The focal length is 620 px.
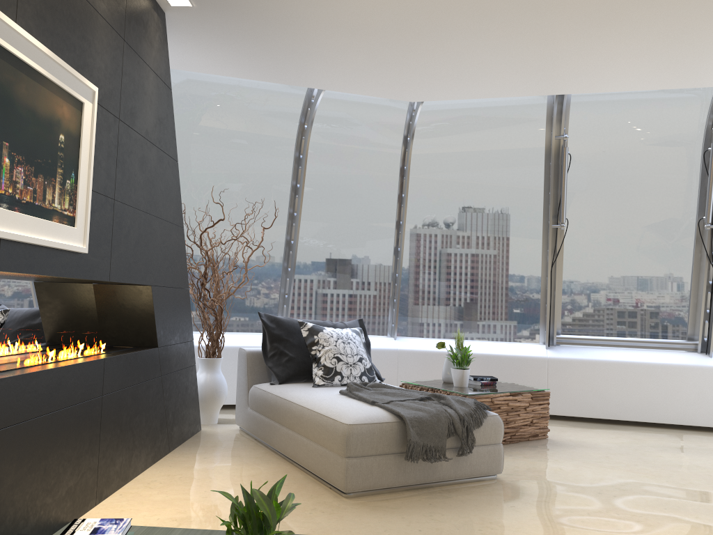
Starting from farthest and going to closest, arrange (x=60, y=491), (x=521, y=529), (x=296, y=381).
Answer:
(x=296, y=381), (x=521, y=529), (x=60, y=491)

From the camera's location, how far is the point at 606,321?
6.56 m

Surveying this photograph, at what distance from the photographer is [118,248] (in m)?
3.35

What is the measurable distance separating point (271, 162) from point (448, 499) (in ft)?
13.0

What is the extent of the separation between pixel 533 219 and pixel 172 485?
451 cm

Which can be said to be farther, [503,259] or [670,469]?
[503,259]

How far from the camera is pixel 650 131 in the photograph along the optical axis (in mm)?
6018

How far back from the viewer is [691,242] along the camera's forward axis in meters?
6.18

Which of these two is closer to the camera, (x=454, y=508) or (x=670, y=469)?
(x=454, y=508)

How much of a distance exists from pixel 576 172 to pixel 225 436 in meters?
4.26

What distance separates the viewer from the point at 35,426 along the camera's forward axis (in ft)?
8.47

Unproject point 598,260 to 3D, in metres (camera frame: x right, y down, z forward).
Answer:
(2.53, -0.08, 6.44)

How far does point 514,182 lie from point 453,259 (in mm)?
1053

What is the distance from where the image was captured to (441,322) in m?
7.02

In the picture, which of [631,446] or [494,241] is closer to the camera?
[631,446]

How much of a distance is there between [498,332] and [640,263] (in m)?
1.63

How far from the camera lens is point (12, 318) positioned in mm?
3029

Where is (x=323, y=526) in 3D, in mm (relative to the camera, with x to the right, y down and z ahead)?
(-162, 1264, 3017)

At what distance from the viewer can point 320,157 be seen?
646cm

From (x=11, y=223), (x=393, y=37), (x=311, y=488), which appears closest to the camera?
(x=11, y=223)

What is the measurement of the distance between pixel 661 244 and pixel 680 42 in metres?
2.67

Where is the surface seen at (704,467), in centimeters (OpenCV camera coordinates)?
(253, 145, 448)

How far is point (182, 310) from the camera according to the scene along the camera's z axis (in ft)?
14.8
